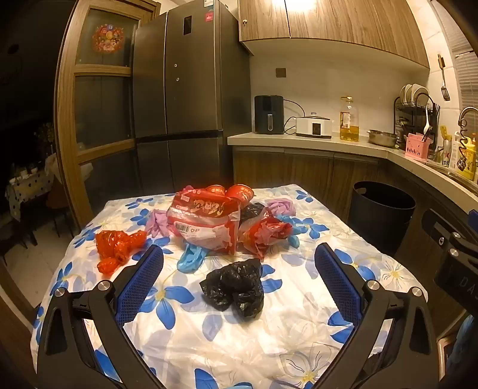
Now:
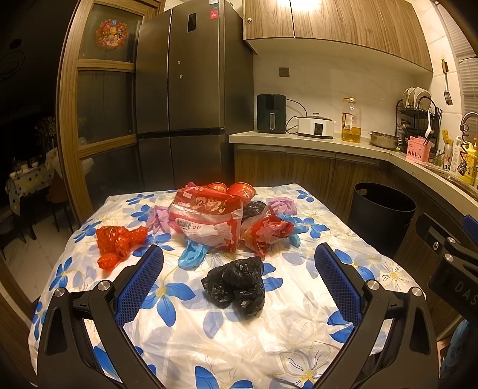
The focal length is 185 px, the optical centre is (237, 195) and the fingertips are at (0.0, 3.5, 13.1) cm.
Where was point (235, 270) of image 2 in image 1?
[233, 273]
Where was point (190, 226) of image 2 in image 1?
[189, 229]
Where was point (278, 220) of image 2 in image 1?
[277, 221]
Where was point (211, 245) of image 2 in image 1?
[209, 248]
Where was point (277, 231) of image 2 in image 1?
[275, 232]
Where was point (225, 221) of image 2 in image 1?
[223, 223]
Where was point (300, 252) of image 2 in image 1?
[299, 253]
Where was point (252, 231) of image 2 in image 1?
[250, 233]
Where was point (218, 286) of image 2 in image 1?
[217, 289]
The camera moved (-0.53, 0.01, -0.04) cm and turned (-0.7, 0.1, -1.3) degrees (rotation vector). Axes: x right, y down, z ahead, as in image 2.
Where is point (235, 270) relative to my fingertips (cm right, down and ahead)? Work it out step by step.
In image 1: (233, 273)
Lens distortion: small
Corrected for the turn = (233, 273) rotated by (0.7, -0.1, 1.3) degrees = (231, 270)
Shift in x = 231 - 235 = -4 px, too small to triangulate
Depth ≈ 23.1 cm
Right of the camera ≈ -0.3 cm
Down from the camera ≈ 9.9 cm
Offset = (right, down, depth) - fingertips = (-0.3, 9.9, 23.1) - (0.0, 3.5, 13.1) = (-0.3, 6.4, 10.0) cm
Would closing now pinch that exact spot? no
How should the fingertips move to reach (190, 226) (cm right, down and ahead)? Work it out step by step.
In image 1: (189, 229)
Lens distortion: small
Corrected for the turn = (189, 229) rotated by (0.7, -0.1, 1.3) degrees = (188, 226)
Shift in x = 188 - 190 = -2 px, too small to triangulate
Depth ≈ 34.5 cm
Right of the camera ≈ -9.0 cm
Down from the camera ≈ 5.9 cm
Offset = (right, down, depth) - fingertips = (-9.0, 5.9, 34.5) - (0.0, 3.5, 13.1) = (-9.0, 2.4, 21.4) cm
Would closing now pinch that exact spot? no
